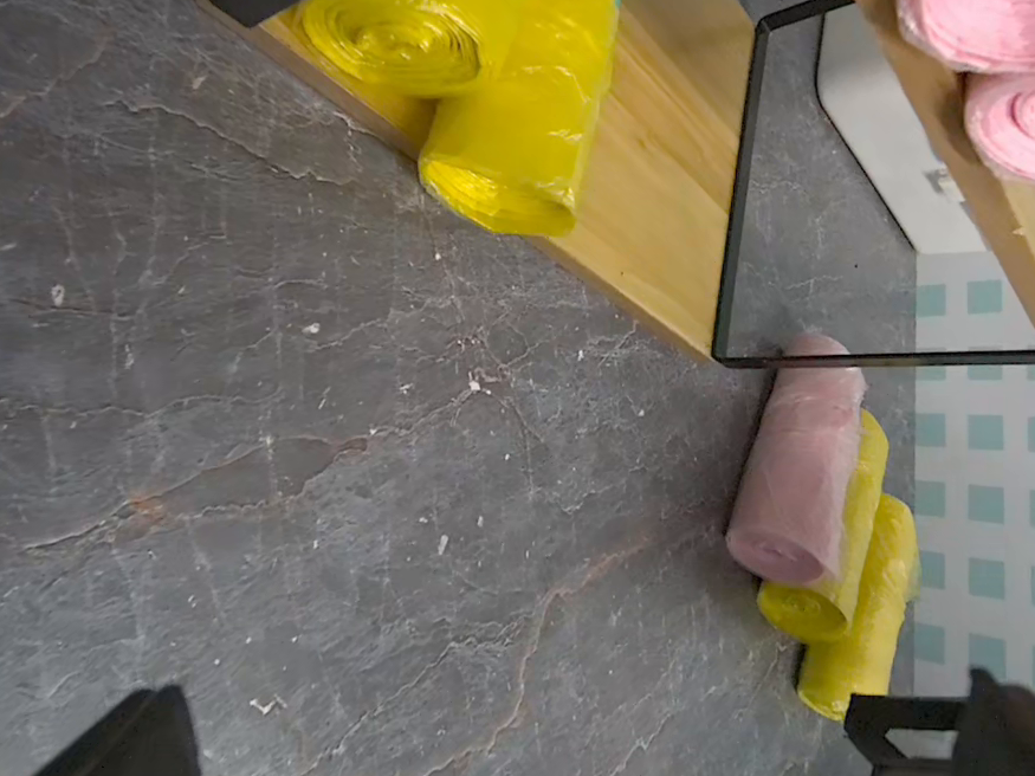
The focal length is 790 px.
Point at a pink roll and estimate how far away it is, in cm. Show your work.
Location: (786, 528)
Opposite edges: (780, 583), (810, 368)
Size in the image = sqrt((810 - 780)**2 + (583 - 368)**2) = 217 px
Real size ~ 11.3 cm
Depth = focal length * real size / size in the image = 790 * 11.3 / 217 = 41.1 cm
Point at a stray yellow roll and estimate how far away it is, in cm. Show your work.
Location: (849, 665)
Opposite edges: (824, 716), (915, 531)
Size in the image = sqrt((915 - 824)**2 + (716 - 531)**2) = 206 px
Real size ~ 12.1 cm
Depth = focal length * real size / size in the image = 790 * 12.1 / 206 = 46.4 cm
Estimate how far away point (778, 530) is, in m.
0.405
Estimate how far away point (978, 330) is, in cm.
73.5
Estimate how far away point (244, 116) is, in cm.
23.4
